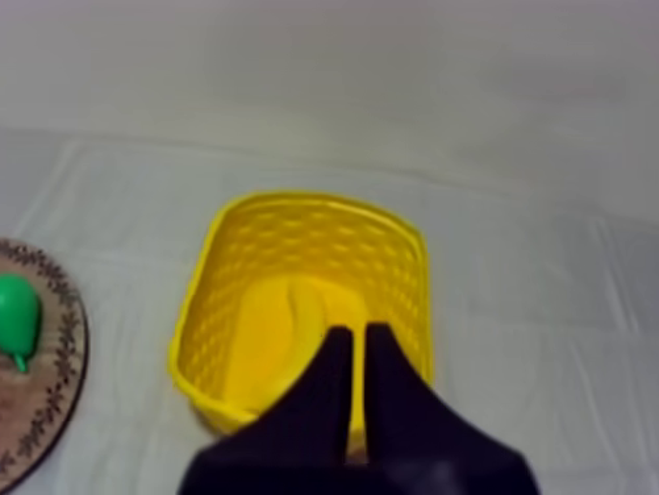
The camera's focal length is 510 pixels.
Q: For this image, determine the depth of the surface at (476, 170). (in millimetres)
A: That's 621 millimetres.
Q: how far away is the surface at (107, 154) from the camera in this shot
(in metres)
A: The surface at (107, 154) sits about 0.608 metres away.
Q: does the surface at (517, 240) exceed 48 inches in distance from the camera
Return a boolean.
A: False
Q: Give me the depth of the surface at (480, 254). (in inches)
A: About 22.1 inches.
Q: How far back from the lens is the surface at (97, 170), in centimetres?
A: The camera is 58.8 centimetres from the surface at (97, 170).
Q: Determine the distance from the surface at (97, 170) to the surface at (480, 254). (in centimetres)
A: Close to 47.3 centimetres.
